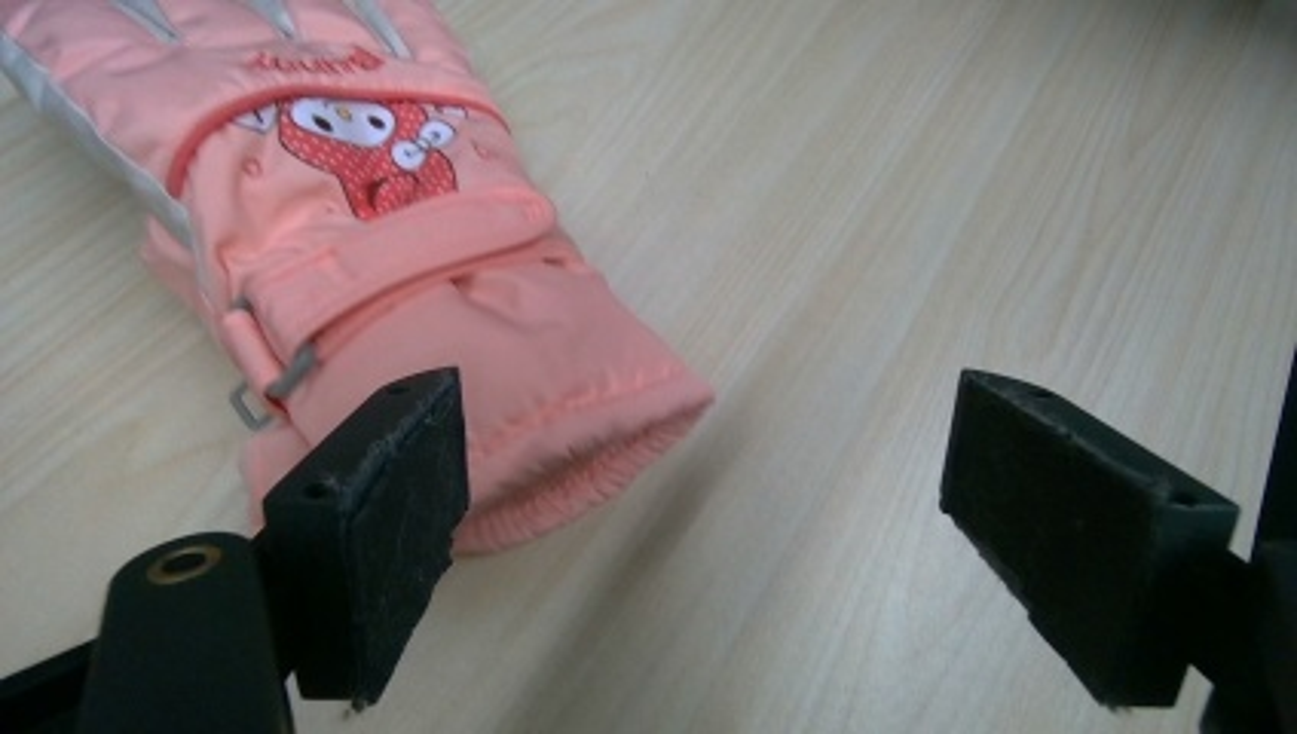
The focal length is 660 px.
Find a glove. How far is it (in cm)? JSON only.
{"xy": [362, 249], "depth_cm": 13.4}
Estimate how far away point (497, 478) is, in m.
0.119
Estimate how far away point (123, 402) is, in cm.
16.6
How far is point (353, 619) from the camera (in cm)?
6.6
